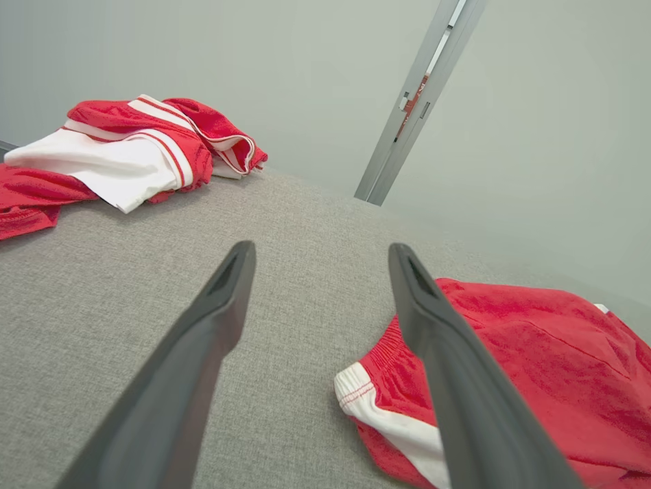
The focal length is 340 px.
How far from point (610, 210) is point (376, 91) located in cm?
63.7

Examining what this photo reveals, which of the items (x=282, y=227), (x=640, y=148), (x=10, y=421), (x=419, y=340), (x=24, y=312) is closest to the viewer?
(x=419, y=340)

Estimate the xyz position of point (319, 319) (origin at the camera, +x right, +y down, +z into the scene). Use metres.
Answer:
(-0.005, 0.058, 0.262)

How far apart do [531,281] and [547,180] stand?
1.464 ft

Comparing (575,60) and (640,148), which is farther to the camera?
(640,148)

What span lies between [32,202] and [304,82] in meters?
0.586

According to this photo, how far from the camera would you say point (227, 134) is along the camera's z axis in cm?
37.6

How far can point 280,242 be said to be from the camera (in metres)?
0.322

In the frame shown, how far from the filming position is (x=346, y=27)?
0.640m

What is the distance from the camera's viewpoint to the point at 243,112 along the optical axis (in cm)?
73.2

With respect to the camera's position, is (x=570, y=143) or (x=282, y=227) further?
(x=570, y=143)

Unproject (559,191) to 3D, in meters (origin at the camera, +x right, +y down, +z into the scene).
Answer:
(0.547, -0.125, 0.796)

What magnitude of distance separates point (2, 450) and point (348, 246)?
0.961 ft

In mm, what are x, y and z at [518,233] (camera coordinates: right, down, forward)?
(484, -29, 860)

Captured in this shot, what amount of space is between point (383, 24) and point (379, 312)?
0.595 m

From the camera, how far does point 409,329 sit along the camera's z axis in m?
0.087

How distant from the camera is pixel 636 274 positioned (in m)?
0.912

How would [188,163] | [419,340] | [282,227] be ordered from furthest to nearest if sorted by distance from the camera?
[282,227] → [188,163] → [419,340]

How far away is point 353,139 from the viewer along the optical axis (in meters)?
0.756

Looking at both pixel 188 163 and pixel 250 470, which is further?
pixel 188 163

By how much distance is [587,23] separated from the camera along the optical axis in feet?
2.023

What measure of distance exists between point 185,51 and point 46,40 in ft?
1.035

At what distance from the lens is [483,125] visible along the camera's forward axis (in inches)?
28.60
